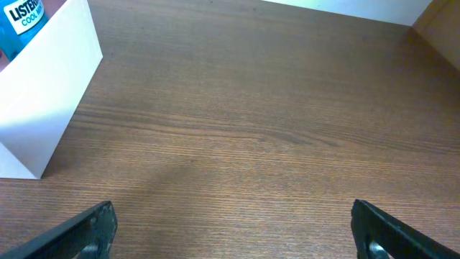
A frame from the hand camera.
1. Sideways distance, fingertips to the mouthwash label near (24, 11)?
left 7.3 in
2. How far forward must the end effector still travel before its fingertips come level with the mouthwash label near (24, 11)?
6.4 in
3. Relative to the claw's center line in the wrist camera, how far up or down is the mouthwash label near (24, 11)?
up 3.2 in
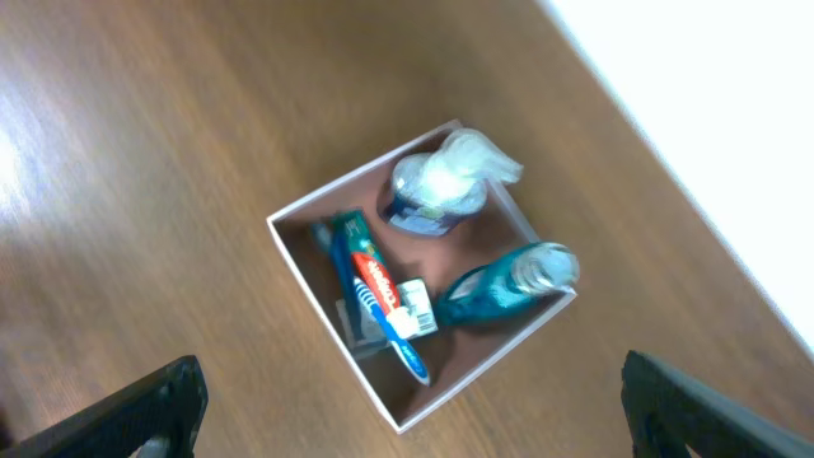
4. How far forward must the end effector still travel before its fingertips come level with the toothbrush near (405, 351)?
8.2 in
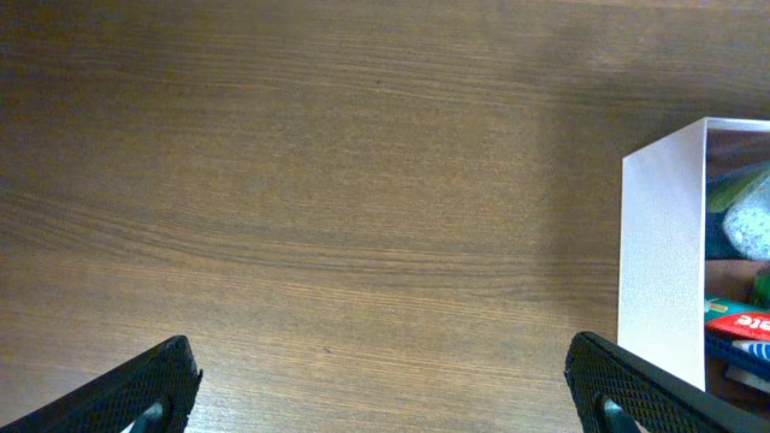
5. How far forward must the end effector still travel before its fingertips come level with the toothpaste near (736, 319)?
6.1 in
